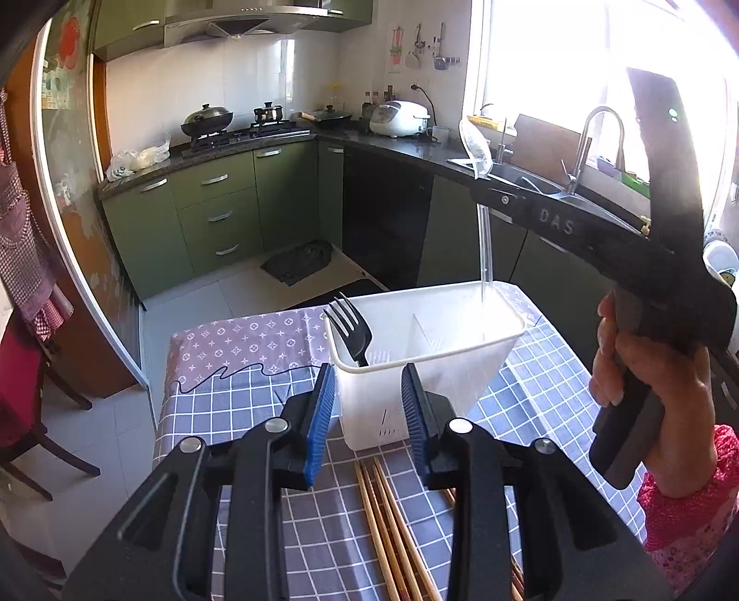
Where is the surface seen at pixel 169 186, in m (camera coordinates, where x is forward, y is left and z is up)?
(1.096, 0.999, 0.589)

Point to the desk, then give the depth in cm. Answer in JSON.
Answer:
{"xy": [531, 393], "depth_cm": 31.9}

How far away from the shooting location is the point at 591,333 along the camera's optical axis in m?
0.649

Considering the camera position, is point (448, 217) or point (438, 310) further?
point (448, 217)

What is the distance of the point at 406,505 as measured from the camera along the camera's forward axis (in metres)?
0.222

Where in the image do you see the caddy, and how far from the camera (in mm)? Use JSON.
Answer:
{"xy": [462, 365], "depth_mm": 186}

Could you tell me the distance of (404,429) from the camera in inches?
9.86

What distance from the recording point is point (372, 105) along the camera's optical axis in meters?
1.494

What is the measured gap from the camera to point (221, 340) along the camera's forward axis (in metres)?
0.370

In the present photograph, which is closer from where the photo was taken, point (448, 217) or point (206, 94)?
point (448, 217)

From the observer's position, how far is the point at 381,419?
216 mm

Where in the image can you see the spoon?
(476, 148)

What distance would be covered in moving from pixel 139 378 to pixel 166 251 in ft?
2.354

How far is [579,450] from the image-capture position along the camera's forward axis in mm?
246

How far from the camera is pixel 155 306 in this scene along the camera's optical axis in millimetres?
1403

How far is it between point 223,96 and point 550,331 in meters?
2.118

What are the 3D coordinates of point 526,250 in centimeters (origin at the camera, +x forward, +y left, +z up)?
(76.3, -48.9, 16.0)

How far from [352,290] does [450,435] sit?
1527mm

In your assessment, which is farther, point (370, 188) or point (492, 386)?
point (370, 188)

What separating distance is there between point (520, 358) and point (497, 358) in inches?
8.31
